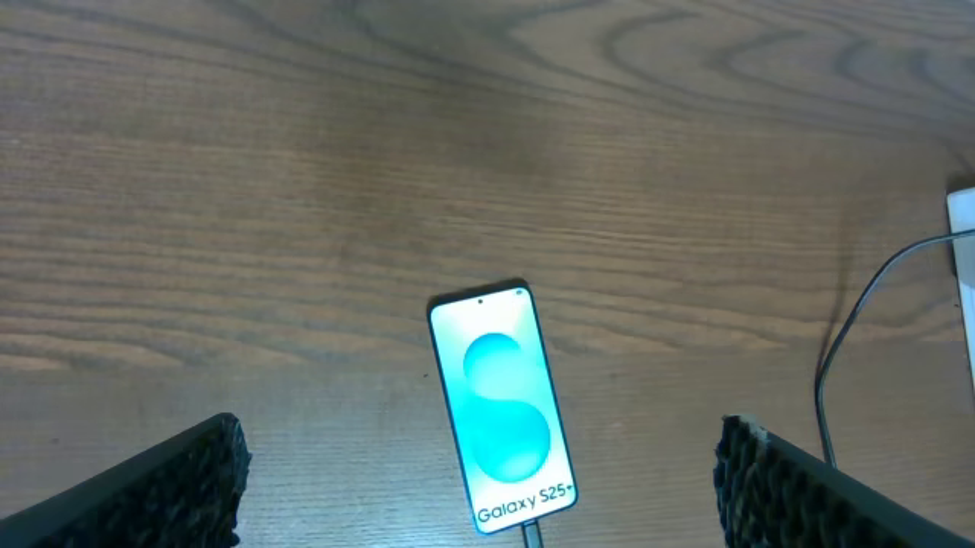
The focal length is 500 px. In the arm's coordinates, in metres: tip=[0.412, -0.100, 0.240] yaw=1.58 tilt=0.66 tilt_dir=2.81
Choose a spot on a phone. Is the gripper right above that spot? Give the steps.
Phone: at (485, 329)
Going straight down, the gripper lands at: (395, 381)
Error right in the picture: about 0.057 m
Error up in the picture: about 0.034 m
Picture right, in the arm's axes = (cos(yaw), sin(yaw)) = (cos(1.58), sin(1.58)) = (-0.009, 1.000)
Picture up, in the arm's axes = (-sin(yaw), cos(yaw)) = (-1.000, -0.009)
Move = error right * picture right + error up * picture up = 0.057 * (-0.009, 1.000) + 0.034 * (-1.000, -0.009) = (-0.035, 0.057) m
New position = tip + move = (0.412, -0.100) + (-0.035, 0.057) = (0.377, -0.043) m
Length of the move = sqrt((-0.035)^2 + 0.057^2) = 0.067 m
Lined up (within 0.02 m)? 0.067 >= 0.02, so no
